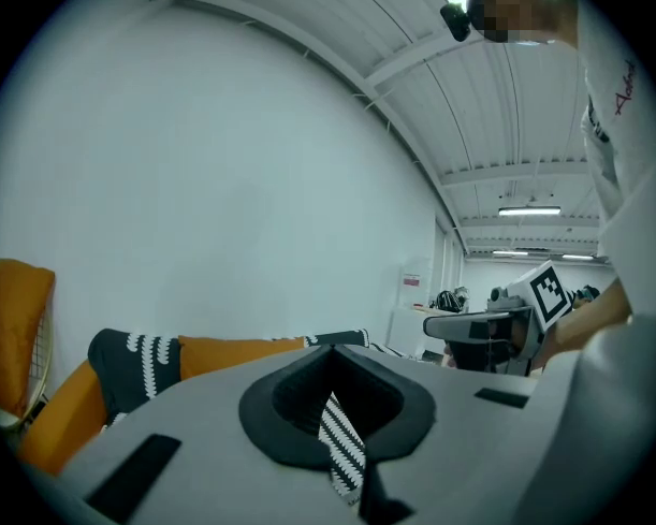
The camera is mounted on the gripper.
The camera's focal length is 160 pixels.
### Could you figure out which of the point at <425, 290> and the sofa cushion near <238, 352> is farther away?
the point at <425, 290>

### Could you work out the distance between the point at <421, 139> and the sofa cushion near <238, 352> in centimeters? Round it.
274cm

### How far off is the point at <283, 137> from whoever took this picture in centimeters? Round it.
79cm

